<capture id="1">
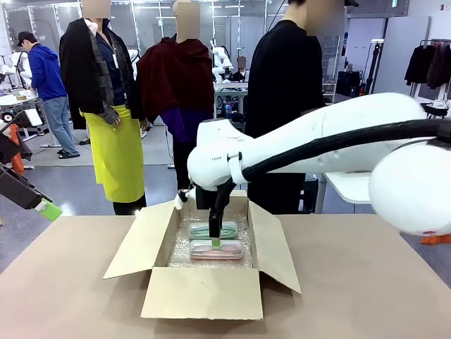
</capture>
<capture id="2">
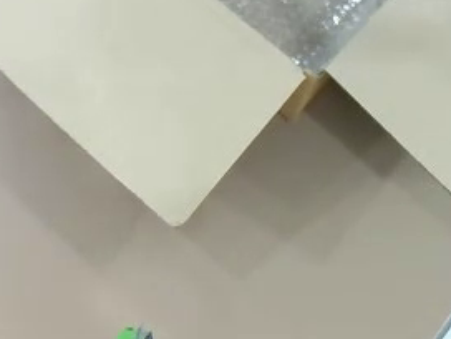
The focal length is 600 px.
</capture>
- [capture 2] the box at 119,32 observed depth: 15.4 in
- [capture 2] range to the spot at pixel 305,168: 18.4 in
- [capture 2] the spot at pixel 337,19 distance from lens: 18.7 in
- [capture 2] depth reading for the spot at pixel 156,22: 15.2 in
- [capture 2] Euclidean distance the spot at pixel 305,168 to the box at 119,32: 7.0 in
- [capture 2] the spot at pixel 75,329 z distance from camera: 17.1 in
